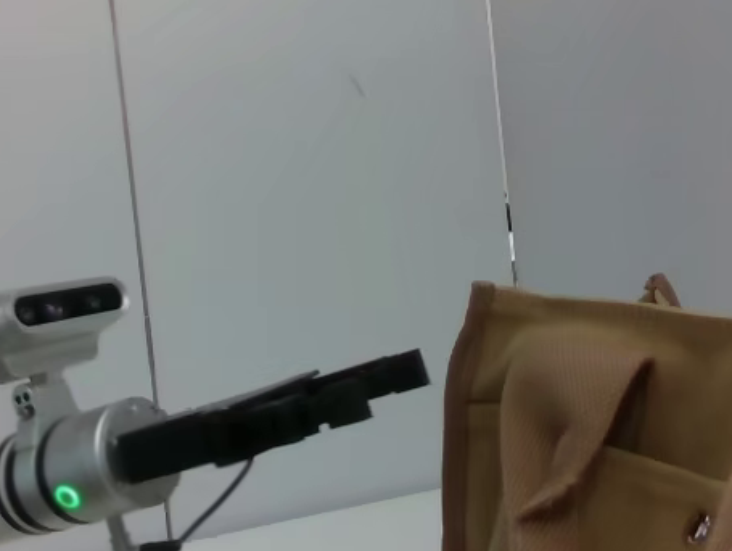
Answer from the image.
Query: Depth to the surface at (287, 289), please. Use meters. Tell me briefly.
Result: The surface at (287, 289) lies at roughly 0.927 m from the camera.
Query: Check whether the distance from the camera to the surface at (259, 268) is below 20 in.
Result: no
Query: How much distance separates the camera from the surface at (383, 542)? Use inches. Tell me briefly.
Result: The surface at (383, 542) lies at roughly 32.6 in from the camera.
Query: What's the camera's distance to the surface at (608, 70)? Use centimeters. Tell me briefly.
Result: The range from the camera to the surface at (608, 70) is 92.2 cm.
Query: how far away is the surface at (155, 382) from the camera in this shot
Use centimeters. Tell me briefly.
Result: The range from the camera to the surface at (155, 382) is 88.0 cm.
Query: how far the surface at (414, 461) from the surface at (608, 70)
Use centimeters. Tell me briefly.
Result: The real-world distance between the surface at (414, 461) and the surface at (608, 70) is approximately 42.6 cm.
